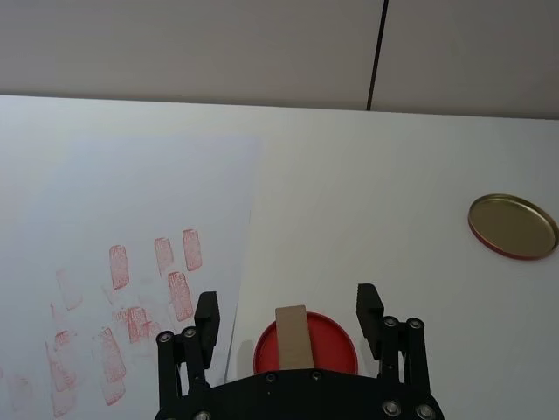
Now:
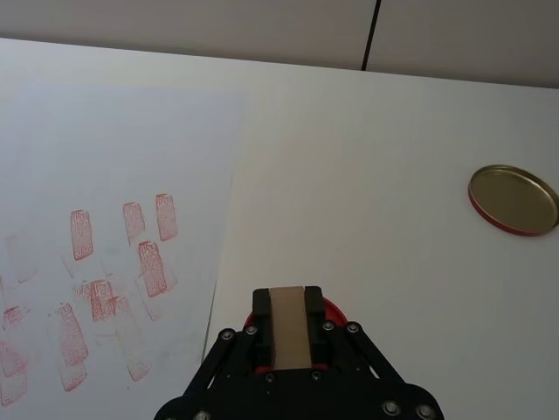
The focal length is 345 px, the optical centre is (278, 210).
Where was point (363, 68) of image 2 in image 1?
[368, 108]
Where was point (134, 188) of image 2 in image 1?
[164, 225]
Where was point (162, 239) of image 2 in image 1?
[188, 269]
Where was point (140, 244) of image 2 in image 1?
[169, 274]
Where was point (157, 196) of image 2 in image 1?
[184, 231]
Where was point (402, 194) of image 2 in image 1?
[405, 224]
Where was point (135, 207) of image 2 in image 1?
[165, 242]
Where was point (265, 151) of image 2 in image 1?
[279, 188]
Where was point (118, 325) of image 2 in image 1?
[151, 346]
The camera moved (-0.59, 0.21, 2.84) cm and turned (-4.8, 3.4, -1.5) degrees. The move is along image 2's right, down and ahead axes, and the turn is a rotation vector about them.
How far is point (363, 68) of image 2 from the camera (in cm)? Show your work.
Match in image 1: (368, 108)
Lens distortion: small
Corrected for the turn = (368, 108) rotated by (4.8, -3.4, 1.5) degrees = (352, 80)
Shift in y = 80 - 68 = 12 px
Pixels from centre = 80 - 210 = -130 px
Depth = (focal length · move down - pixels from centre · move ahead) / shift = (345 · 0.21 - (-130) · 2.84) / 12 = (72.45 - (-369.2)) / 12 = 441.65 / 12 = 36.8 cm
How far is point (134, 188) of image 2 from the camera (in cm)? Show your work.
Match in image 1: (164, 225)
Lens distortion: small
Corrected for the turn = (164, 225) rotated by (4.8, -3.4, 1.5) degrees = (141, 193)
Shift in x = 141 - 134 = 7 px, too small to triangulate
Estimated depth ≈ 26.4 cm
